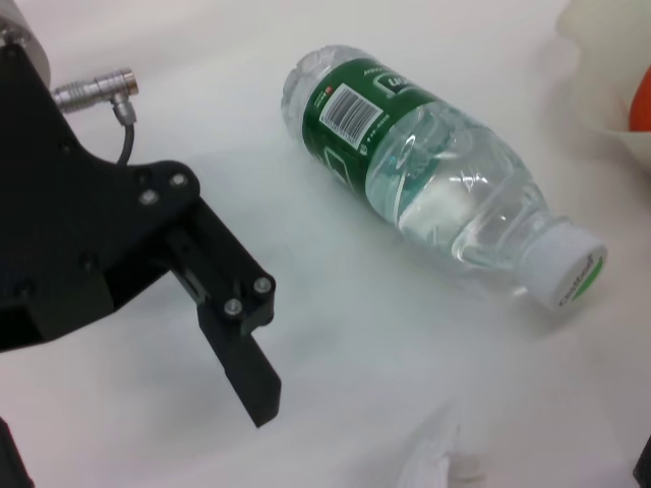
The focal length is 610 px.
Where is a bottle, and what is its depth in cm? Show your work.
Location: (437, 189)
Opposite edges: (398, 230), (482, 125)
Size in pixels = sqrt((482 - 398)^2 + (230 - 125)^2) = 134 px
Physical size: about 5.8 cm
Depth = focal length * physical size / size in pixels = 610 * 5.8 / 134 = 26.4 cm
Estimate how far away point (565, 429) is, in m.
0.226
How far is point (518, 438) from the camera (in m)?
0.227
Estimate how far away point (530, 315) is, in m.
0.258
